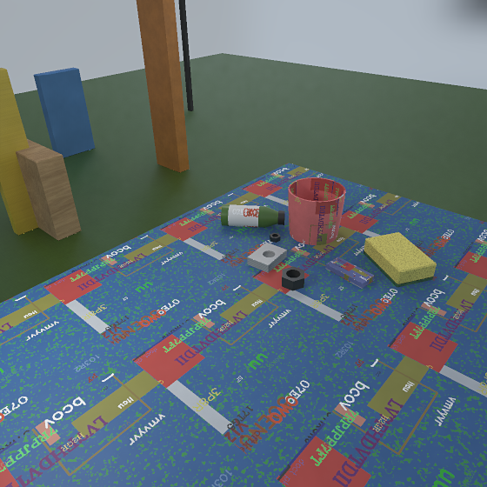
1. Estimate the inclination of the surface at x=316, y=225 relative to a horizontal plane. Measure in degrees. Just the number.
86
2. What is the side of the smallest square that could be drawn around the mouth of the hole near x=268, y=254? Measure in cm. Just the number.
2.3
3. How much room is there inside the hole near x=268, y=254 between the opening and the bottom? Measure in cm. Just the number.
0.8
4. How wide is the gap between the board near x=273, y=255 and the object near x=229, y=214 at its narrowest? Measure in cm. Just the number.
6.8
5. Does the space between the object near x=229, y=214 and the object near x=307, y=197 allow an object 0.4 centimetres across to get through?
yes
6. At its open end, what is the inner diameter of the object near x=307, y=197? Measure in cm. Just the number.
10.5
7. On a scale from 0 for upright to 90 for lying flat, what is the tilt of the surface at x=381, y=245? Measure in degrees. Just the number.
89
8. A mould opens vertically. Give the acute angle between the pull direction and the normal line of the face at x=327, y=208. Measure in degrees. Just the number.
88
